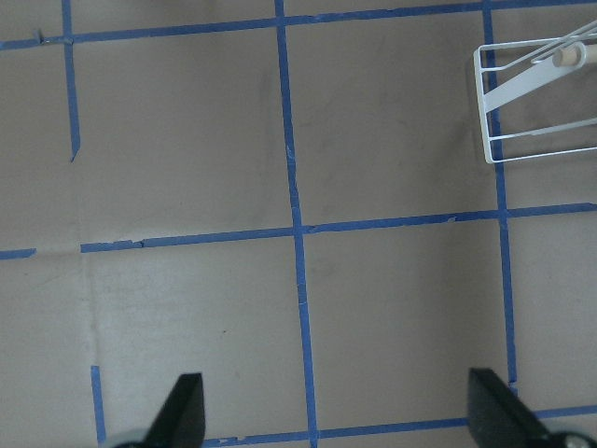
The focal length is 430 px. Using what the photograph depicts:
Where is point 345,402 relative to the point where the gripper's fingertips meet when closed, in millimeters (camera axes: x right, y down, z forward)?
(40, 149, 342)

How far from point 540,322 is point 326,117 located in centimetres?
34.3

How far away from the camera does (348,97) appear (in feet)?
1.611

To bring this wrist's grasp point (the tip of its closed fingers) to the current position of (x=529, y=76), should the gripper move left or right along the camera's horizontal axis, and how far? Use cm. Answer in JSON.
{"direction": "right", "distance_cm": 19.1}

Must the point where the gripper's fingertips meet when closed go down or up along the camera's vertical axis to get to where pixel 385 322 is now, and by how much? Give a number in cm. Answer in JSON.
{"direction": "down", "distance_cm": 5.6}

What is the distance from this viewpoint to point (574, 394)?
50.4cm

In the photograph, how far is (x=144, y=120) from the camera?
49.0 cm

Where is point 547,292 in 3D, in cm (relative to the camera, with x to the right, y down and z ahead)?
(28.5, 7.9, 50.0)

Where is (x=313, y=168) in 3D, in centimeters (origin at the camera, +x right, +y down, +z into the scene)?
(1.5, -6.3, 49.3)

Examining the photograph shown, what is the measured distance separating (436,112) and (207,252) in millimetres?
305

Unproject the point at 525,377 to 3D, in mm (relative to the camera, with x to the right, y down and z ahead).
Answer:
(262, 178, 503)

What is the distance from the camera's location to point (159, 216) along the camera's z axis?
49.4 centimetres

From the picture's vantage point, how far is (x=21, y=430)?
1.640ft

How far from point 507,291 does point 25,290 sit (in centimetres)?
55.4

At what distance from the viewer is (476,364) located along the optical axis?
0.502 m

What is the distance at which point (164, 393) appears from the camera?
1.640 feet

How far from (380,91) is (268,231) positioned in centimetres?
20.3

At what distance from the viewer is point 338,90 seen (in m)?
0.490

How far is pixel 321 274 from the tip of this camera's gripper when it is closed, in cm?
33.7

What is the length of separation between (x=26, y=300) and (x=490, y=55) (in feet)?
1.959

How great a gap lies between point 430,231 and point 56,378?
0.463 metres

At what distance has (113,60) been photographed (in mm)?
488
